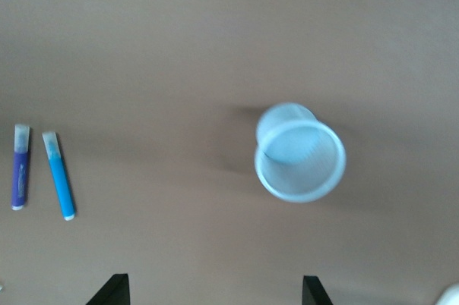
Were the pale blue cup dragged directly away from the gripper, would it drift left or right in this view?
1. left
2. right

2.

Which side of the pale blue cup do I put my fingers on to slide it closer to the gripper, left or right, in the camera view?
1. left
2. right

2.

